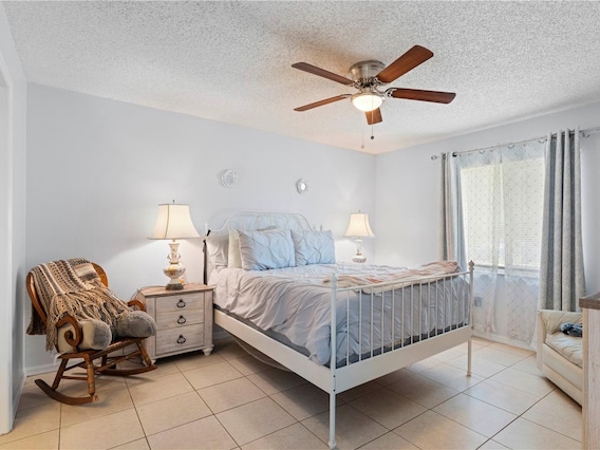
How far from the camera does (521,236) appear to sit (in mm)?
3574

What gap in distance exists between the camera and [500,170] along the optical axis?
12.3 feet

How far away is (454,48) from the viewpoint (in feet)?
7.26

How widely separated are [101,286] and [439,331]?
2.74 meters

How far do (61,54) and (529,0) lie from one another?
2967 mm

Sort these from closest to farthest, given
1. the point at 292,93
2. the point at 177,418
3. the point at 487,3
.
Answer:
the point at 487,3, the point at 177,418, the point at 292,93

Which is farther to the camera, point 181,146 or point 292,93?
point 181,146

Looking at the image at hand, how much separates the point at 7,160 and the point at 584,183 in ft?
15.1

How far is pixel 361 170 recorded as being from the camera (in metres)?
5.22

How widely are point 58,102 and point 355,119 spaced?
2.78 meters

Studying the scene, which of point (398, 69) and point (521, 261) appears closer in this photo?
point (398, 69)

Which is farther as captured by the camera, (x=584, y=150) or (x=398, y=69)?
(x=584, y=150)

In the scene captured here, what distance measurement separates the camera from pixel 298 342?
2229 millimetres

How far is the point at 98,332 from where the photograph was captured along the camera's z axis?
235cm

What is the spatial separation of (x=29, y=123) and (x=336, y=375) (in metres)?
3.16

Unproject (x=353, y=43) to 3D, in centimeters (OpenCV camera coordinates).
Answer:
(34, -116, 217)

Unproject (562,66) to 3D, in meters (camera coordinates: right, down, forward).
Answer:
(1.91, -1.16, 2.40)

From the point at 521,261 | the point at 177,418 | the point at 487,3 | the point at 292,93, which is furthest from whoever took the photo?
the point at 521,261

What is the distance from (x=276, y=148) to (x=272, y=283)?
2.18m

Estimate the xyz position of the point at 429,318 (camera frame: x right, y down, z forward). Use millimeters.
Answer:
(966, 695, 2502)

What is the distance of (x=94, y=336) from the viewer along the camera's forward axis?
2.35 m

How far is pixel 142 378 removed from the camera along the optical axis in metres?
2.87

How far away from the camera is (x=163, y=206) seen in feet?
10.8
